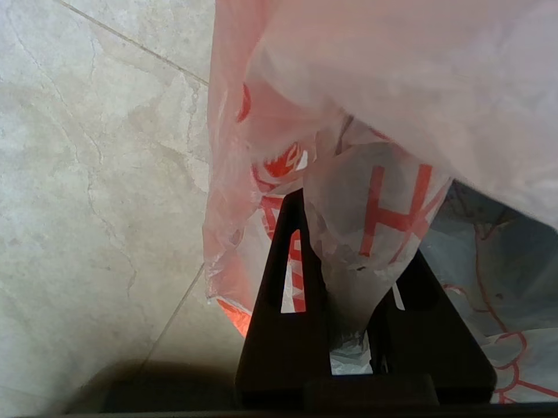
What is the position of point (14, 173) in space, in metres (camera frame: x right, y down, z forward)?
(-0.276, -0.037, 0.411)

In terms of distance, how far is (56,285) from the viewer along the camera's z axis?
0.492 m

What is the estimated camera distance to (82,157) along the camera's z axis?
39.8 centimetres

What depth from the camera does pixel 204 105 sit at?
0.358 meters

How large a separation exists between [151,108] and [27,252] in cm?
25.2

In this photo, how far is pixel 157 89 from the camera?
35.4cm

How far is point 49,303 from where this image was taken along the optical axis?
509 millimetres

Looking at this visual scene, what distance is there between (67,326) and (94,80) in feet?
1.148

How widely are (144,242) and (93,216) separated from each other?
0.200 ft

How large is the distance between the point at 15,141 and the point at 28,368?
378 millimetres

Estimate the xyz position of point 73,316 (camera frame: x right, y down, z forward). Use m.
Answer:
(-0.274, 0.144, 0.519)

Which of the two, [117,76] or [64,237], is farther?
[64,237]

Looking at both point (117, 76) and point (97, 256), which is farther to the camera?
point (97, 256)

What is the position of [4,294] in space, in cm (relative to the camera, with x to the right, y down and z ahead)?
(-35.0, 11.0, 50.3)

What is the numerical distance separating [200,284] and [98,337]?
185 millimetres

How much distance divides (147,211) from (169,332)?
0.198 metres

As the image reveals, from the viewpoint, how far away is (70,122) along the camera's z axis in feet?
1.243

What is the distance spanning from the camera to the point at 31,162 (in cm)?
40.3

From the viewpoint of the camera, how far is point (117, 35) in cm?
33.3

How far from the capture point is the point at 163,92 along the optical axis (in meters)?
0.355

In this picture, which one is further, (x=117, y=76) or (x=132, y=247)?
(x=132, y=247)
